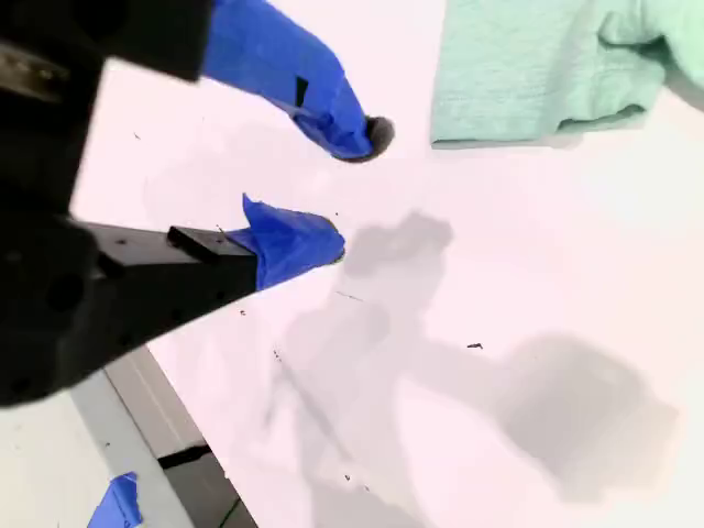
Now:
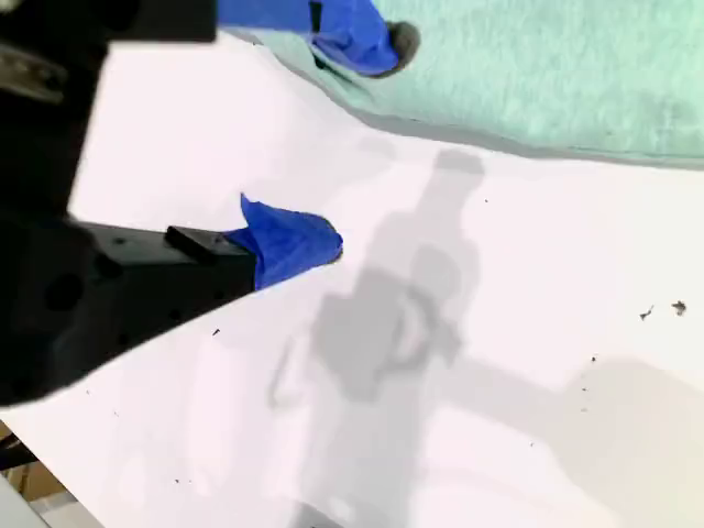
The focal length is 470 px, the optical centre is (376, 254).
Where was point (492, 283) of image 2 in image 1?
out of view
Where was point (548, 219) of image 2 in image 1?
out of view
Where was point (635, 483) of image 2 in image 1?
out of view
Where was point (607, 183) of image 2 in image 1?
out of view
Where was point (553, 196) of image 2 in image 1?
out of view
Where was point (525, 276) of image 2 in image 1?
out of view
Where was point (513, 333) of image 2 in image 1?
out of view
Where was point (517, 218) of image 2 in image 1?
out of view
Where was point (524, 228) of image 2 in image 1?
out of view
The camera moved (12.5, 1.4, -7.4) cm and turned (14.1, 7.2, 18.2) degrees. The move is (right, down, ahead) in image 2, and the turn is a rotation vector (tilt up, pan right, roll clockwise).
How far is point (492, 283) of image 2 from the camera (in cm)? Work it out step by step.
In image 1: out of view, so can't triangulate
Depth by eye: about 15.3 cm
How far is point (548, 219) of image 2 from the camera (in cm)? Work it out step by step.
In image 1: out of view, so can't triangulate
Depth by eye: about 14.5 cm
